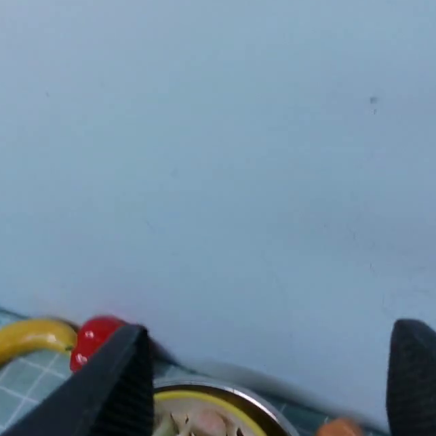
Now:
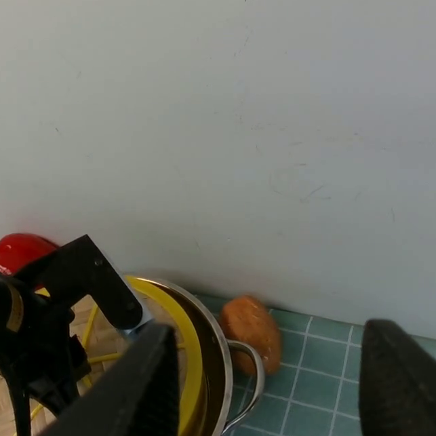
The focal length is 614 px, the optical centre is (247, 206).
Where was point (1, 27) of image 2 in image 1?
[100, 117]
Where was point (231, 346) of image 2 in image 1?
out of view
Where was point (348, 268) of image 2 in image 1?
out of view
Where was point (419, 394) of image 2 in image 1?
on the gripper
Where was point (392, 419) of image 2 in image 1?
on the gripper
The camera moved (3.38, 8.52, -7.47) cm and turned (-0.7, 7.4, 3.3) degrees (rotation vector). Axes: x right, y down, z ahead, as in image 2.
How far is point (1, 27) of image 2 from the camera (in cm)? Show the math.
Same point in image 1: (100, 117)
Lens distortion: small
Without the rotation = (100, 117) rotated by (0.7, -7.4, -3.3) degrees = (7, 117)
Shift in y = 117 - 27 = 90 px
Pixels from centre = 117 - 206 = -89 px
Depth = (focal length * move down - pixels from centre * move ahead) / shift = (614 * 8.52 - (-89) * (-7.47)) / 90 = (5231.28 - 664.83) / 90 = 4566.45 / 90 = 50.7 cm
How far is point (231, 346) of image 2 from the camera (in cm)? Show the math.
Same point in image 1: out of view, so can't triangulate
Depth: about 63.1 cm
